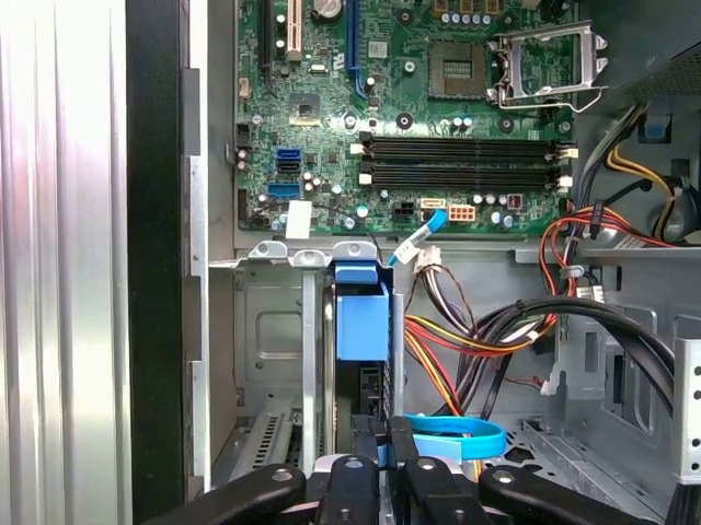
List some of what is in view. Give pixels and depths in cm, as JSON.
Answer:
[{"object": "disk", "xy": [362, 316], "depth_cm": 17.4}]

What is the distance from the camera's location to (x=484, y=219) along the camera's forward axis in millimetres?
316

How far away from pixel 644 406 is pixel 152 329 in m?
0.326

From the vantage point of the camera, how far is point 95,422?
33.0 centimetres

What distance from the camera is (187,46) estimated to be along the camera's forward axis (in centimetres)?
15.7

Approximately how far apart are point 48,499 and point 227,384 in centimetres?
18.5

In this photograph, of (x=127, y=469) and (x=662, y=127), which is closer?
(x=127, y=469)

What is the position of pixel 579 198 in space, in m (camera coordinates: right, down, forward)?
(0.166, -0.051, 0.311)

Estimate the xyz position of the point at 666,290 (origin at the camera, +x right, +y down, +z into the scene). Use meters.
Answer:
(0.168, 0.012, 0.228)

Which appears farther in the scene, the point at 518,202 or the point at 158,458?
the point at 518,202

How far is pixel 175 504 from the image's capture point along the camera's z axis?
0.157 m

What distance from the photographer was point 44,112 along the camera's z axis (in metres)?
0.320

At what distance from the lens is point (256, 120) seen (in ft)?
1.004

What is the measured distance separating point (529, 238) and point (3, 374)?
0.413 m

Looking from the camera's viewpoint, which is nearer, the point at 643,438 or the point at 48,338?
the point at 643,438

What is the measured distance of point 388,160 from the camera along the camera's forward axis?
12.17 inches

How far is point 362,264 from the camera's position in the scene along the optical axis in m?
0.173

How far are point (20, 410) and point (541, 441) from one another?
0.386 meters
